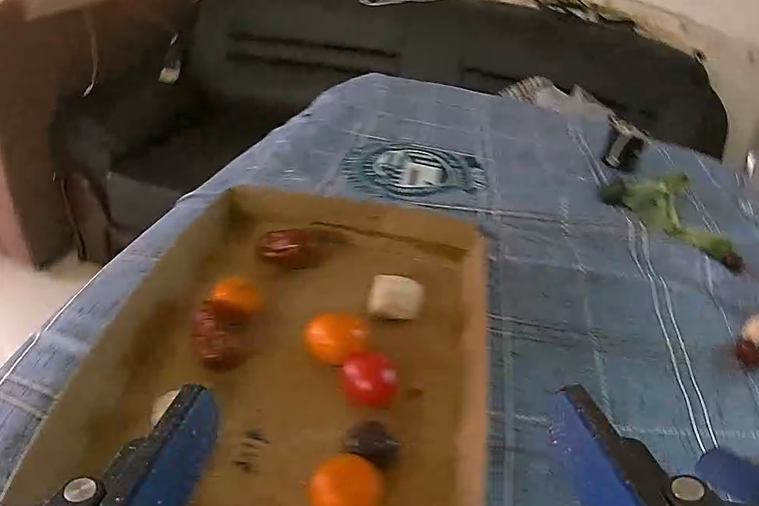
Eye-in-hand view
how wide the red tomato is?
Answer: 2.9 cm
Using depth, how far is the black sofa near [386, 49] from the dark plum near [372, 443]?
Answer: 134.9 cm
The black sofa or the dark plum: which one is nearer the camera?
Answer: the dark plum
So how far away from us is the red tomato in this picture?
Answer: 24.6 cm
